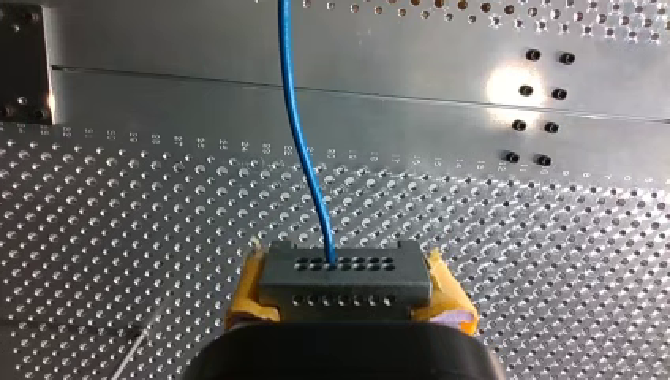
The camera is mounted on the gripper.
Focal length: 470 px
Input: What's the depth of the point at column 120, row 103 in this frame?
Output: Maybe 0.423 m.
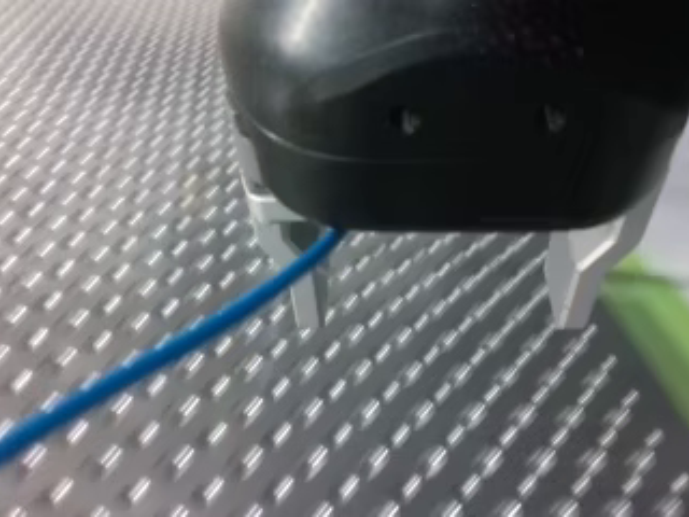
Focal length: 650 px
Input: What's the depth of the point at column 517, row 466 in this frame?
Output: Maybe 0.216 m.
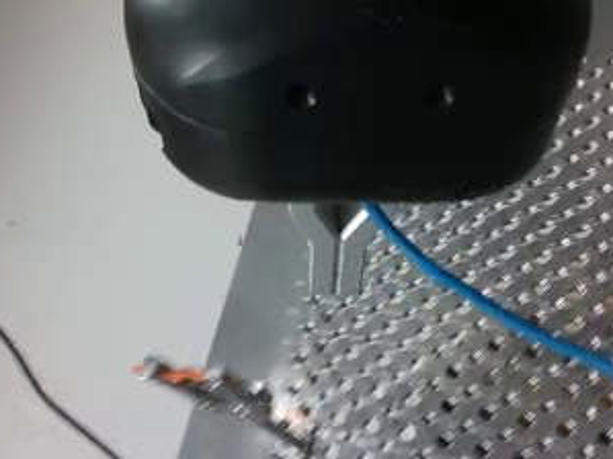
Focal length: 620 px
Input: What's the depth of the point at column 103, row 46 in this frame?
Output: Maybe 1.420 m.
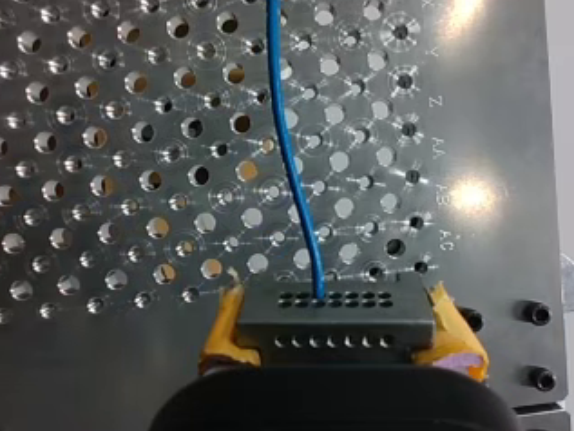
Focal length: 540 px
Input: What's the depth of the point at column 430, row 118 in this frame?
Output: Maybe 0.229 m.
